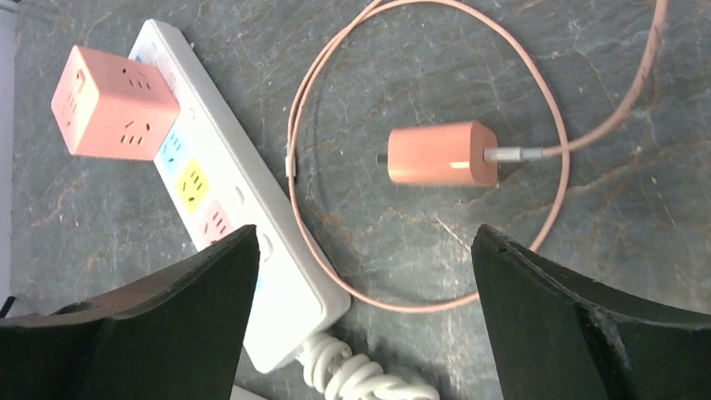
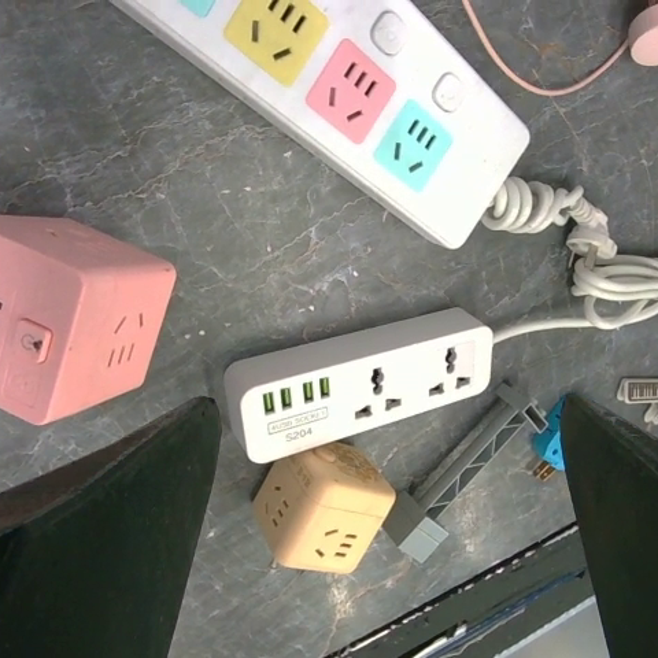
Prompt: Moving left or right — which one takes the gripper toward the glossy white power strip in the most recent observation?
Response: Right.

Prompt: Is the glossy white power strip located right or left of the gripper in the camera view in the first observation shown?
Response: Left.

